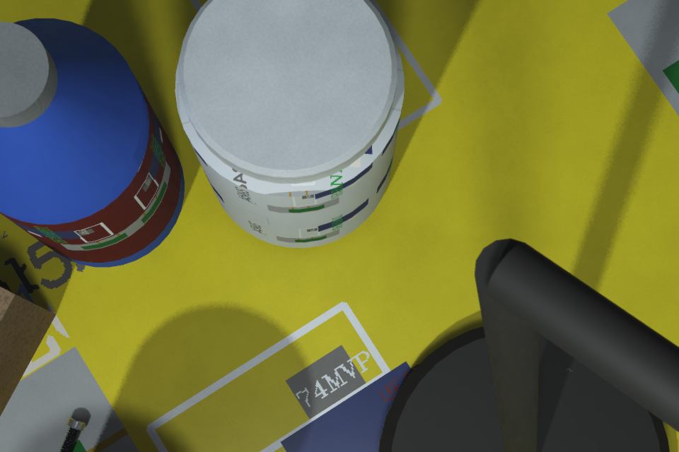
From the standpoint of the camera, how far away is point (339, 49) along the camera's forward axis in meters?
0.46

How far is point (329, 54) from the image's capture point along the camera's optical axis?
17.99 inches

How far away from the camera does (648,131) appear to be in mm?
601

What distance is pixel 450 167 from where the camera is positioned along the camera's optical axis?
0.60m

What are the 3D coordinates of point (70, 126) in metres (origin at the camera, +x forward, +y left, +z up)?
(0.439, 0.087, 0.032)

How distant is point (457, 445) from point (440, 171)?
0.12 meters

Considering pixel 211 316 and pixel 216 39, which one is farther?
pixel 211 316

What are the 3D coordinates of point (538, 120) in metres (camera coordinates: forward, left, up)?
(0.602, -0.088, 0.047)

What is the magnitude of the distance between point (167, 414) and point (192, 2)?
184mm

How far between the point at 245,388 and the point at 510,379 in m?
0.27

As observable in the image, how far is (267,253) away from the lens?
592mm

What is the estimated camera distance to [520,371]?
312 millimetres

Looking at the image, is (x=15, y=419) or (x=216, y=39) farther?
(x=15, y=419)

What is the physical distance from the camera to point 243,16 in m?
0.46

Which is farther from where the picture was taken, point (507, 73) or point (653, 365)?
point (507, 73)

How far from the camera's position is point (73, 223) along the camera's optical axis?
1.585 ft

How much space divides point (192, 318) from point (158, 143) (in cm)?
10.6
